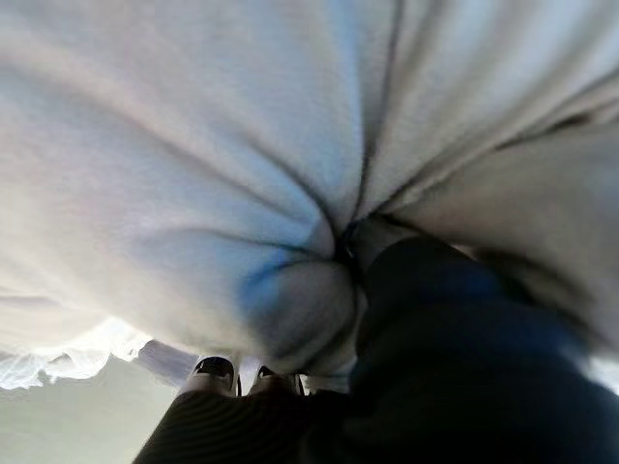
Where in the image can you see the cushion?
(175, 145)

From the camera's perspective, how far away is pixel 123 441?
1.691 feet
